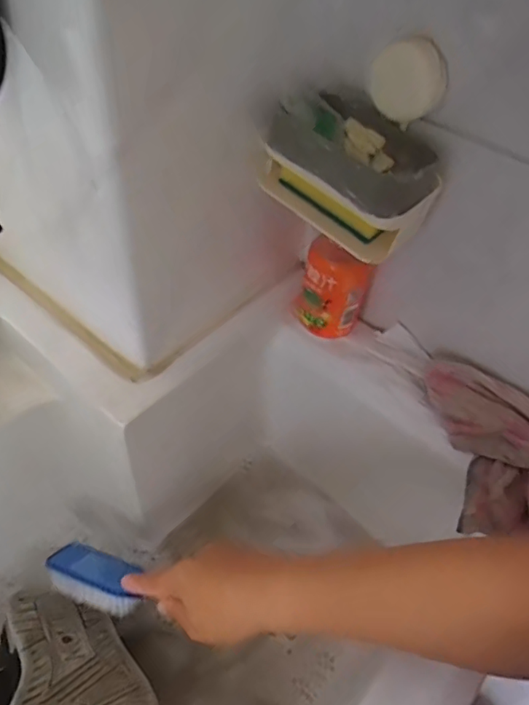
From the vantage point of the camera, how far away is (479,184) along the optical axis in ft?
1.44

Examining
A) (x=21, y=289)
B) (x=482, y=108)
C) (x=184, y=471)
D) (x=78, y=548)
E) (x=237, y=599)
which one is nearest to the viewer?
(x=237, y=599)

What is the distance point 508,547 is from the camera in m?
0.33

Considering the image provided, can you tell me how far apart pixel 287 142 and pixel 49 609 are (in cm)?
46.9

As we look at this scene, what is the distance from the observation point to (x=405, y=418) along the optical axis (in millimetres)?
545

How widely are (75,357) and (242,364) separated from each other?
228 millimetres

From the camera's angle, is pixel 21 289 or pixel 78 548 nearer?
pixel 78 548

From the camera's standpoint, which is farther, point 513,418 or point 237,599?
point 513,418

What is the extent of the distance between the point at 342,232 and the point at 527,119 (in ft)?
0.54

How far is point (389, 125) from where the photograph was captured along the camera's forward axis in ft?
1.47

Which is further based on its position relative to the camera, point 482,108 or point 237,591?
point 482,108

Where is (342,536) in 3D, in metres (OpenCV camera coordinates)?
(0.090, 0.213, 0.636)

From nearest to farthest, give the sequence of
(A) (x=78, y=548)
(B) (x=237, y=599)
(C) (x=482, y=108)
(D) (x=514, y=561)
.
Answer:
(D) (x=514, y=561), (B) (x=237, y=599), (C) (x=482, y=108), (A) (x=78, y=548)

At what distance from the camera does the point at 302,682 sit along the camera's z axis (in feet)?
1.77

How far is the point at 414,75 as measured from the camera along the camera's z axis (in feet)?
1.36

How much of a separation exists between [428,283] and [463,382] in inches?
4.04

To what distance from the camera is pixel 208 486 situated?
2.341 ft

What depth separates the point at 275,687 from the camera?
538 mm

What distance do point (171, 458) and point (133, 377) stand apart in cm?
23.1

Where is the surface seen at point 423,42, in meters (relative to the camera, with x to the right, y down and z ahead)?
(0.116, -0.225, 0.399)

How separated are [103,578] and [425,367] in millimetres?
366

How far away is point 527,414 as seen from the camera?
503 mm

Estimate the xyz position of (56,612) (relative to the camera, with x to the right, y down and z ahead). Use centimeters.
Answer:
(-19.3, 24.2, 51.1)
